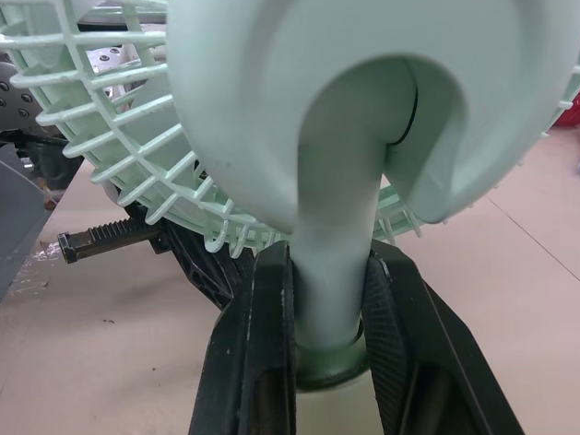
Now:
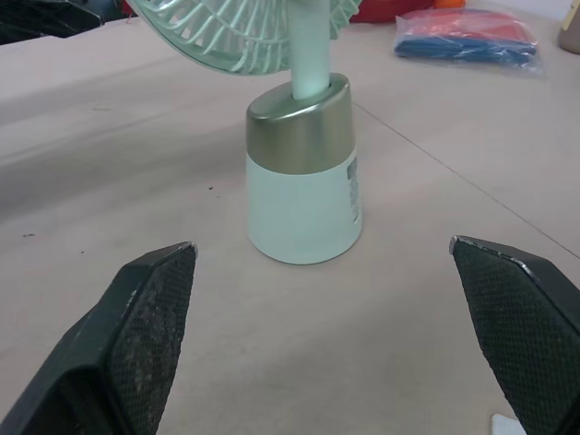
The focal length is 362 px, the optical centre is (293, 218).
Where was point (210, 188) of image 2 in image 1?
hidden
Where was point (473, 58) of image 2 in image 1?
out of view
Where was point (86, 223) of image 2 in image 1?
[166, 320]
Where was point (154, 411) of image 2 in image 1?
on the gripper
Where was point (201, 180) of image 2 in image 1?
hidden
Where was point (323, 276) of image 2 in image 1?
out of view
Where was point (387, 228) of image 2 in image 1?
out of view
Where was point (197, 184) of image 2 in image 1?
hidden
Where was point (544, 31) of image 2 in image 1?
out of view
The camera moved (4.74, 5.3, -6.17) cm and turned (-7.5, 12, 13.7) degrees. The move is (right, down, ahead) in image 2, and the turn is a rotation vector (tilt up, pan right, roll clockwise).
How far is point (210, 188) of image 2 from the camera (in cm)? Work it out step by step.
In image 1: hidden, so can't triangulate
Estimated depth ≈ 29.3 cm
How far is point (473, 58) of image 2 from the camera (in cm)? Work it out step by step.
In image 1: out of view, so can't triangulate
Estimated depth ≈ 43.0 cm
